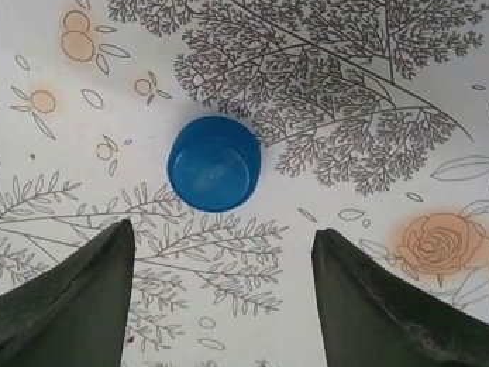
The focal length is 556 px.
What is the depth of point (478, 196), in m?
0.188
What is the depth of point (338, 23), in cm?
16.7
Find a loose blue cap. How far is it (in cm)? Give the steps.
Position in the image: (214, 164)
Edges: (213, 116), (213, 212)
Span in the image = 212 - 116 = 96 px
Real span: about 3.1 cm
Depth = focal length * real span / span in the image = 556 * 3.1 / 96 = 18.0 cm
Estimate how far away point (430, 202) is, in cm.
19.0
